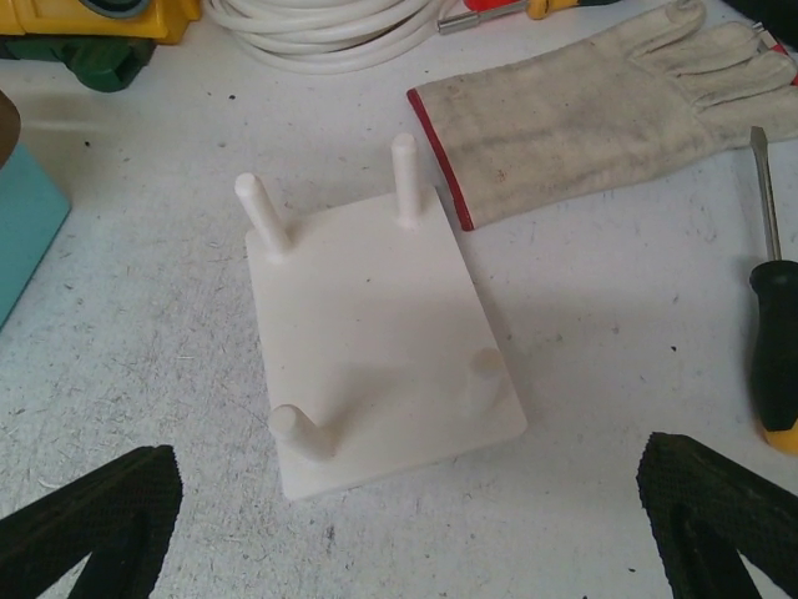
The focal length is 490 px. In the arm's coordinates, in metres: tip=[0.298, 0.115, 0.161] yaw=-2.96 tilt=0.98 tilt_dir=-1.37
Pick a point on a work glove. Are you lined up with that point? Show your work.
Work glove: pixel (639, 100)
Where the gripper would land if it went straight down: (416, 524)
Offset right in the image ~ 0.150 m
Offset up in the image ~ 0.248 m
Image right, in the arm's axes = (cos(yaw), sin(yaw)) = (cos(-2.96), sin(-2.96)) = (-0.984, -0.181)
Image up, in the arm's axes = (-sin(yaw), cos(yaw)) = (0.181, -0.984)
Move = offset right * image right + offset up * image up = 0.150 * (-0.984, -0.181) + 0.248 * (0.181, -0.984) = (-0.103, -0.271) m
Goal = tip + move = (0.298, 0.115) + (-0.103, -0.271) = (0.195, -0.156) m
Length of the move = sqrt((-0.103)**2 + (-0.271)**2) = 0.290 m
Lined up (within 0.02 m)? 0.290 >= 0.02, so no
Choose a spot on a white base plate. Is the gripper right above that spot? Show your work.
White base plate: pixel (372, 321)
Where the gripper would land if it went straight down: (416, 524)
Offset right in the image ~ -0.022 m
Offset up in the image ~ 0.099 m
Image right, in the arm's axes = (cos(yaw), sin(yaw)) = (cos(-2.96), sin(-2.96)) = (-0.984, -0.181)
Image up, in the arm's axes = (-sin(yaw), cos(yaw)) = (0.181, -0.984)
Move = offset right * image right + offset up * image up = -0.022 * (-0.984, -0.181) + 0.099 * (0.181, -0.984) = (0.040, -0.093) m
Goal = tip + move = (0.298, 0.115) + (0.040, -0.093) = (0.338, 0.022) m
Length of the move = sqrt(0.040**2 + (-0.093)**2) = 0.101 m
Lined up (within 0.02 m)? 0.101 >= 0.02, so no
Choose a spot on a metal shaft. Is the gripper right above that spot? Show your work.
Metal shaft: pixel (757, 134)
Where the gripper would land if it went straight down: (416, 524)
Offset right in the image ~ 0.216 m
Offset up in the image ~ 0.217 m
Image right, in the arm's axes = (cos(yaw), sin(yaw)) = (cos(-2.96), sin(-2.96)) = (-0.984, -0.181)
Image up, in the arm's axes = (-sin(yaw), cos(yaw)) = (0.181, -0.984)
Move = offset right * image right + offset up * image up = 0.216 * (-0.984, -0.181) + 0.217 * (0.181, -0.984) = (-0.173, -0.253) m
Goal = tip + move = (0.298, 0.115) + (-0.173, -0.253) = (0.125, -0.138) m
Length of the move = sqrt((-0.173)**2 + (-0.253)**2) = 0.306 m
Lined up (within 0.02 m)? 0.306 >= 0.02, so no
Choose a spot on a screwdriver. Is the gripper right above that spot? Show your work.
Screwdriver: pixel (774, 280)
Where the gripper would land if it went straight down: (416, 524)
Offset right in the image ~ 0.187 m
Offset up in the image ~ 0.111 m
Image right, in the arm's axes = (cos(yaw), sin(yaw)) = (cos(-2.96), sin(-2.96)) = (-0.984, -0.181)
Image up, in the arm's axes = (-sin(yaw), cos(yaw)) = (0.181, -0.984)
Move = offset right * image right + offset up * image up = 0.187 * (-0.984, -0.181) + 0.111 * (0.181, -0.984) = (-0.164, -0.143) m
Goal = tip + move = (0.298, 0.115) + (-0.164, -0.143) = (0.134, -0.028) m
Length of the move = sqrt((-0.164)**2 + (-0.143)**2) = 0.218 m
Lined up (within 0.02 m)? 0.218 >= 0.02, so no
